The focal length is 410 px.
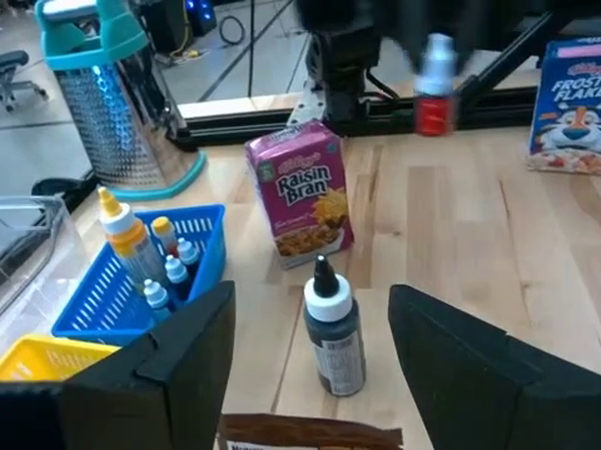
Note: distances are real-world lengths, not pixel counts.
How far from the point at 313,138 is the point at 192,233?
0.17 meters

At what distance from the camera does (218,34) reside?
4.10 m

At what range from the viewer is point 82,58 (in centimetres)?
44.2

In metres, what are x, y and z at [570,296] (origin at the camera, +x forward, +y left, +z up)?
(0.320, -0.206, -0.055)

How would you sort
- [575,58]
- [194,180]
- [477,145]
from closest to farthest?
[575,58] < [477,145] < [194,180]

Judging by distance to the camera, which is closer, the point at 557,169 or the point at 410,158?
the point at 557,169

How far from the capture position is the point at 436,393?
0.08m

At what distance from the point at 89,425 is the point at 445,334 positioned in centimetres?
6.3

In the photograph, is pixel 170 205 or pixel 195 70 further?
pixel 195 70

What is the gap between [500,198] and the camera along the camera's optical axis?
423 mm

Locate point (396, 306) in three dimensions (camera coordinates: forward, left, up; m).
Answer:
(0.103, -0.024, -0.021)

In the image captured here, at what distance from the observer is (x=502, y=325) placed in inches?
12.21

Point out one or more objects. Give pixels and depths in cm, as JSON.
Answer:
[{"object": "black bottle", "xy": [332, 336], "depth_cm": 24.4}]

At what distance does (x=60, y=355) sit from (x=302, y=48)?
3573 mm

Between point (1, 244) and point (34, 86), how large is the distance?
164.84 inches

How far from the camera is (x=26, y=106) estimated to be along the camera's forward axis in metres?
3.76

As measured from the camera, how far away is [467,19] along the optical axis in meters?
0.19

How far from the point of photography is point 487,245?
14.79 inches
